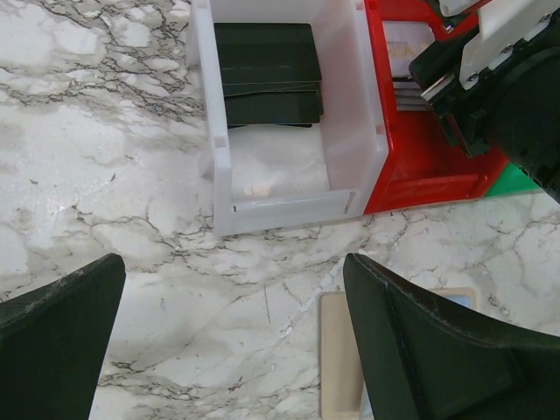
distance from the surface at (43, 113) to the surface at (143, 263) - 5 inches
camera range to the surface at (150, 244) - 11 inches
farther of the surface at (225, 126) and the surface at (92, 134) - the surface at (92, 134)
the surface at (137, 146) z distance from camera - 11 inches
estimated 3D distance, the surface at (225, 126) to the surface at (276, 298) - 6 inches
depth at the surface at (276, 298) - 12 inches
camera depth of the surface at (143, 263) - 11 inches
